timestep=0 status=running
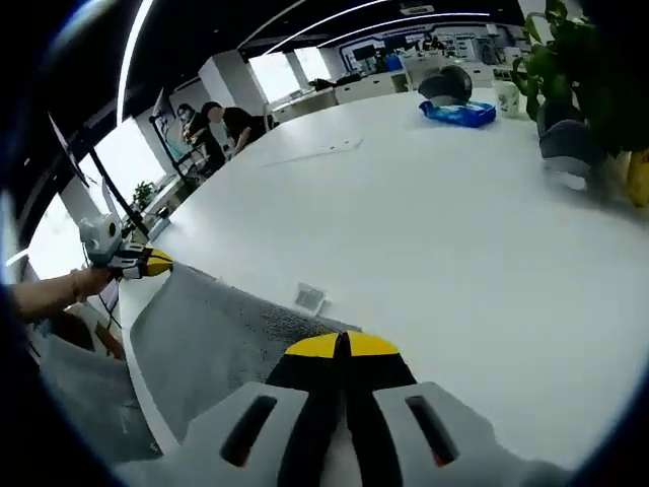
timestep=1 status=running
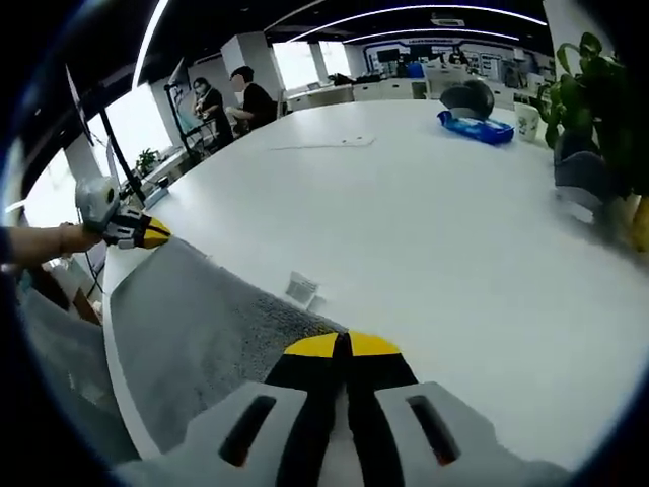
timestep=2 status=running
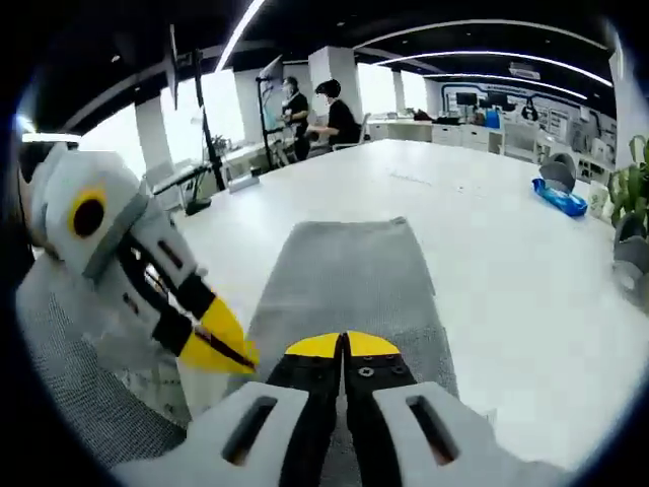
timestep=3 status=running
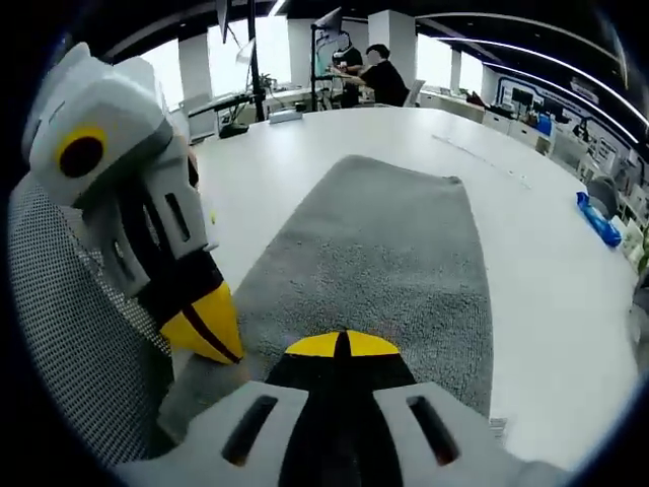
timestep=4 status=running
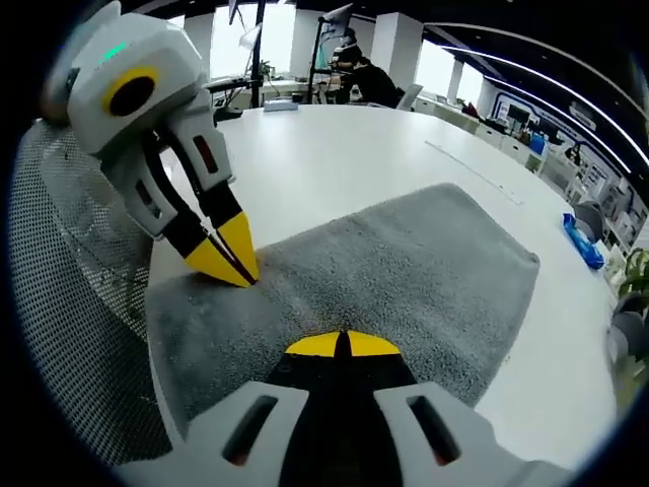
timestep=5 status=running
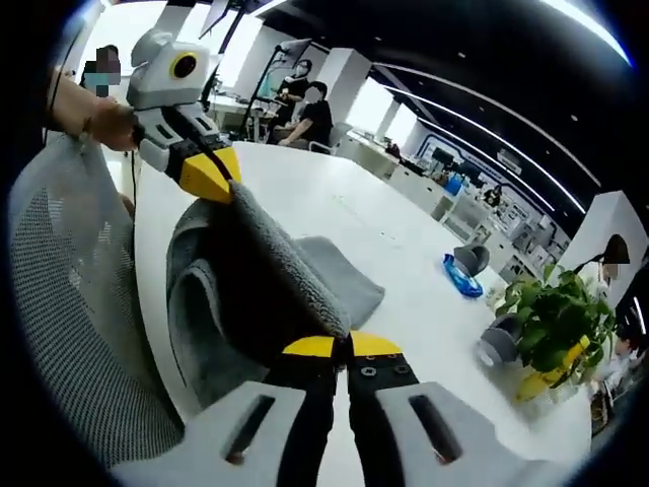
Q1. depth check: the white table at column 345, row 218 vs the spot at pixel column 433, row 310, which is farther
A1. the white table at column 345, row 218

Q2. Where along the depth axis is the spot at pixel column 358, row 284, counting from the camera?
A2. 38.2 cm

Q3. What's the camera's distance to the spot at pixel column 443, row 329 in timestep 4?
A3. 12.1 cm

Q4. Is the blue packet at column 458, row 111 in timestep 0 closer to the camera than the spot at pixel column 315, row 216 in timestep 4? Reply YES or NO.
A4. NO

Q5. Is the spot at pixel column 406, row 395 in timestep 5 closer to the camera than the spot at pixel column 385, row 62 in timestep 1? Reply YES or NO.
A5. YES

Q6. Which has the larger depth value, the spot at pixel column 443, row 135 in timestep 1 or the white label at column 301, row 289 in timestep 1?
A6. the spot at pixel column 443, row 135 in timestep 1

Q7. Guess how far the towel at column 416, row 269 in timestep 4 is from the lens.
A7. 15.8 cm

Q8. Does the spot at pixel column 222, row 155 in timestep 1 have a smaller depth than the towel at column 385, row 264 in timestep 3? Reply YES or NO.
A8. NO

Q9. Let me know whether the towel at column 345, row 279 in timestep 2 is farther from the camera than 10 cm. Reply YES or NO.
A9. YES

